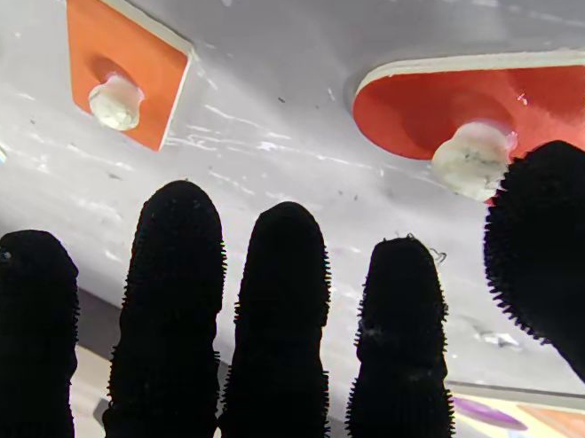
Operator: Say which is more distant from the camera: point [446, 16] or point [4, 39].
Robot: Point [4, 39]
Operator: which one is more distant point [186, 174] or point [341, 162]
Robot: Point [186, 174]
Operator: Does the gap between the lens and the orange square at [125, 59] exceed 0.05 m?
Robot: Yes
Operator: Where along the depth axis is point [349, 94], counting from the camera?
Robot: Approximately 0.107 m
Operator: If I'm looking through this camera, how far away is point [462, 411]?
Robot: Approximately 0.302 m
